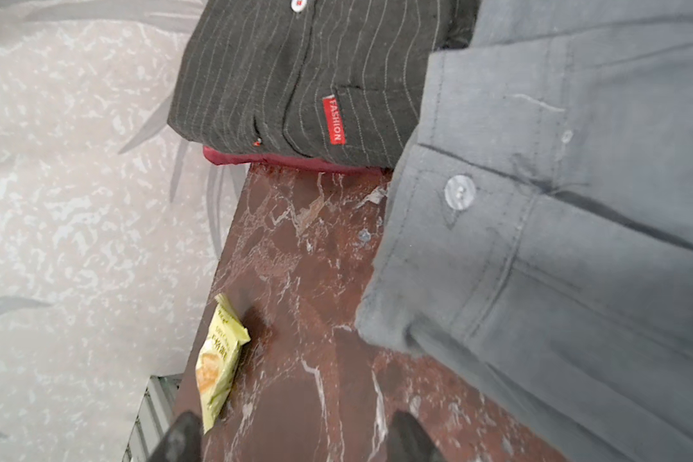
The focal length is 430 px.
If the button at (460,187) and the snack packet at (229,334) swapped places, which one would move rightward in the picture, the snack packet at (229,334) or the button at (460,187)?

the snack packet

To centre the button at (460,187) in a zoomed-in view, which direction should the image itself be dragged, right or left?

left

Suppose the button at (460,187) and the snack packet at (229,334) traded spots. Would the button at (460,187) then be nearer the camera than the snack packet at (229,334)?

no

